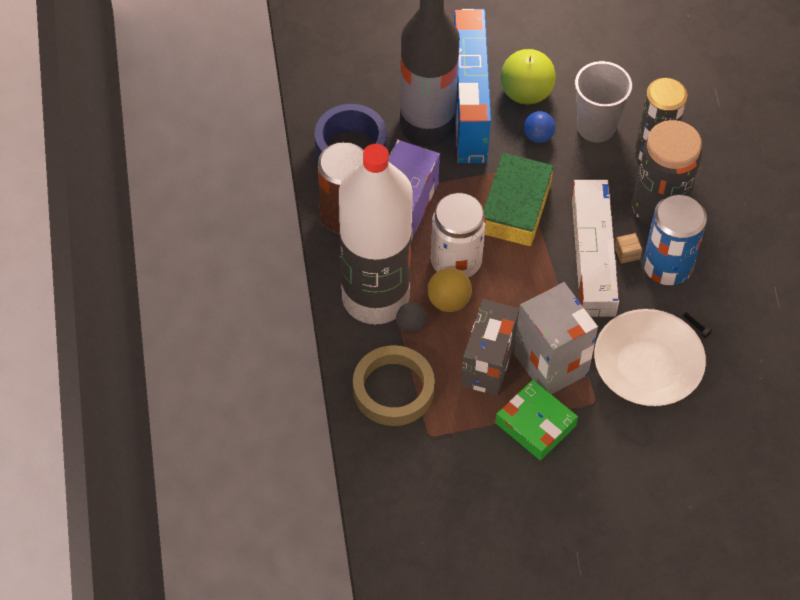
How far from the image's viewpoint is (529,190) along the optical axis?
2431 mm

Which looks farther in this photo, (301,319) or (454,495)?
(301,319)

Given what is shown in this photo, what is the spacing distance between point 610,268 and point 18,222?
1245mm

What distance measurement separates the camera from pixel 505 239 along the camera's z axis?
2.435 m

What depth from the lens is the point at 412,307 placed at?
2.336m

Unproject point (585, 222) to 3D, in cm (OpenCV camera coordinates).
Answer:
(24.3, -10.2, 241.2)

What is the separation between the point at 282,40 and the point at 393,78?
17.2cm

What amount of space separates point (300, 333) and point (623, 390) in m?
0.897

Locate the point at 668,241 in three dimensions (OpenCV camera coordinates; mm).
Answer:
(339, -74, 2320)

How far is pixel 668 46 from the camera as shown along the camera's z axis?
8.585 feet

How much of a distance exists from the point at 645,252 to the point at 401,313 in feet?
1.097

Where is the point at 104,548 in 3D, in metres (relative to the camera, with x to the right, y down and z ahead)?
(-0.304, 0.256, 1.894)

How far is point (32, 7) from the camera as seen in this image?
344.4 centimetres

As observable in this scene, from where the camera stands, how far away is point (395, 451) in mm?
2277

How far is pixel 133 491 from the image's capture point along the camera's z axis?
2.421 metres

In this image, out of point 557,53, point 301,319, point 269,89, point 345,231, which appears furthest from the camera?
point 269,89

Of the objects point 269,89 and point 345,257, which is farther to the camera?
point 269,89

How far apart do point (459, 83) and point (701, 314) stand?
0.444 metres

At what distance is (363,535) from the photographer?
221.8 cm

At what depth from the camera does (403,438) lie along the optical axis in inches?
90.02

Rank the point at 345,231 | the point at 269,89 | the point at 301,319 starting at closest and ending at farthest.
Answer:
the point at 345,231 < the point at 301,319 < the point at 269,89

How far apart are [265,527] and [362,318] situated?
0.652 metres
